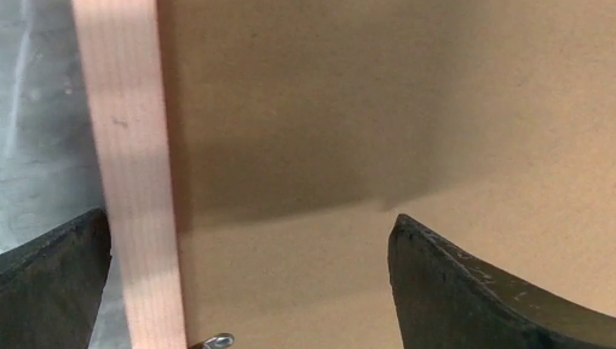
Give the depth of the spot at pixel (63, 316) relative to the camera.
It's about 4.4in away.
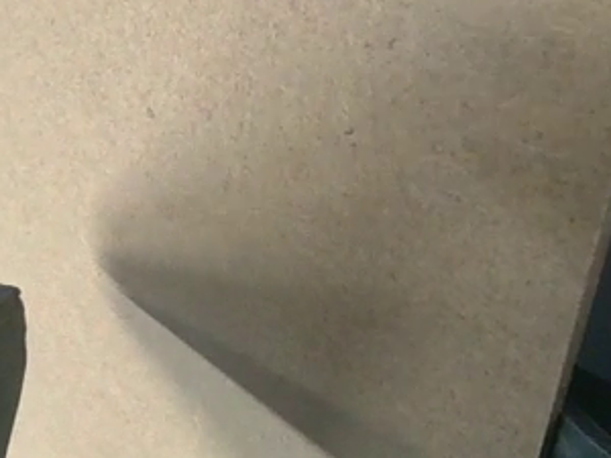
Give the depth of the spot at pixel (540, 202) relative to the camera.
It's about 3.5in away.
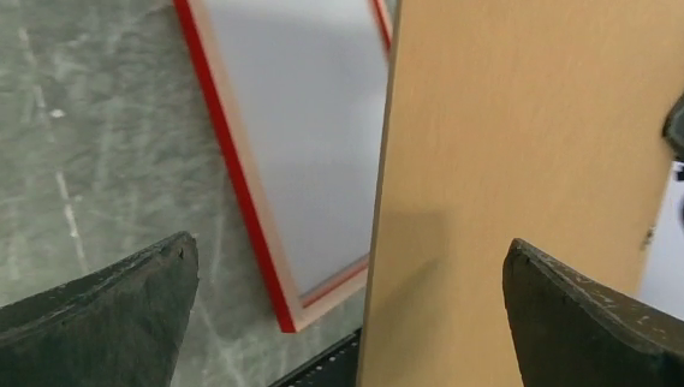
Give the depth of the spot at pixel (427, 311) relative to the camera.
It's about 6.8in away.
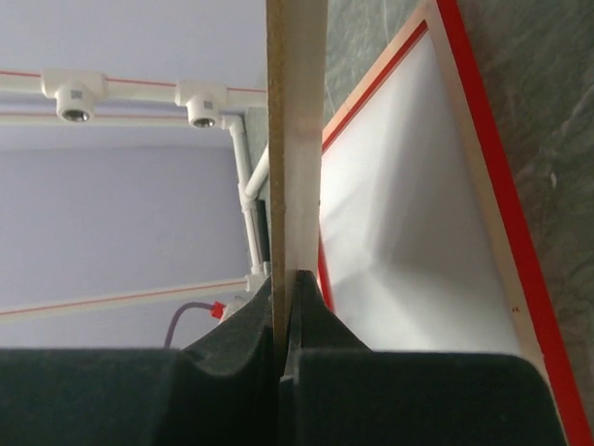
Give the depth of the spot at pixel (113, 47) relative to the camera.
It's about 27.5in away.
